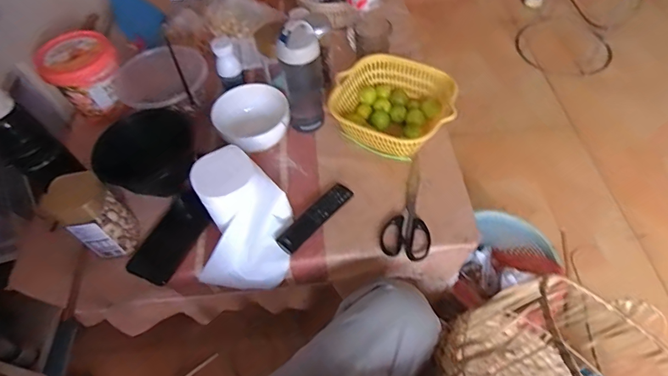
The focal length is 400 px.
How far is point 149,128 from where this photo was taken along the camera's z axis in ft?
2.360

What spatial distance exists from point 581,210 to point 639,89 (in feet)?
1.615

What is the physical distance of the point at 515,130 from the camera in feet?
4.162

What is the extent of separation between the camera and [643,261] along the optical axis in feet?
3.476

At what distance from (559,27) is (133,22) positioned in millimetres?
1479

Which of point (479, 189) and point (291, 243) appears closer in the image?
point (291, 243)

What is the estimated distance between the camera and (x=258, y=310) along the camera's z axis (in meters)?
1.027

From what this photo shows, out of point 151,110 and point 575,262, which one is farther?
point 575,262

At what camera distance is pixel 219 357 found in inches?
37.70

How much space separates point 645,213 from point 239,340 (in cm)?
113.0

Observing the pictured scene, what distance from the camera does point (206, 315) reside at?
74.0 cm

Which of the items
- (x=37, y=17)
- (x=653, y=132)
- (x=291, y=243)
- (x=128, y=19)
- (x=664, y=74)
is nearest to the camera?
(x=291, y=243)

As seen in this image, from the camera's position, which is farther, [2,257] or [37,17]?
[37,17]

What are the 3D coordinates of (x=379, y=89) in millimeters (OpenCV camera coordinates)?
(88, -190, 785)

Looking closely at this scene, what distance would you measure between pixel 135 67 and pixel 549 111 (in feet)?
3.870

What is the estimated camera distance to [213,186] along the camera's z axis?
54.0cm

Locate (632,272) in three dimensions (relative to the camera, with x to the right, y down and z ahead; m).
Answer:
(0.758, 0.216, 1.039)

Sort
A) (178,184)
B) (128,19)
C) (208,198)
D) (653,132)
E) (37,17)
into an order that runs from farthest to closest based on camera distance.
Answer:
(653,132)
(128,19)
(37,17)
(178,184)
(208,198)

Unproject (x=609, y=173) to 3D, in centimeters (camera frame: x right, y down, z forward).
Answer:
(79.7, -4.3, 118.2)

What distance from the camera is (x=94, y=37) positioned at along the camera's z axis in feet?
2.496

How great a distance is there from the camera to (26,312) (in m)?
0.804

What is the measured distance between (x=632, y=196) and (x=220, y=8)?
1.193m

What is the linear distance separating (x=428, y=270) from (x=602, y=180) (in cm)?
81.1
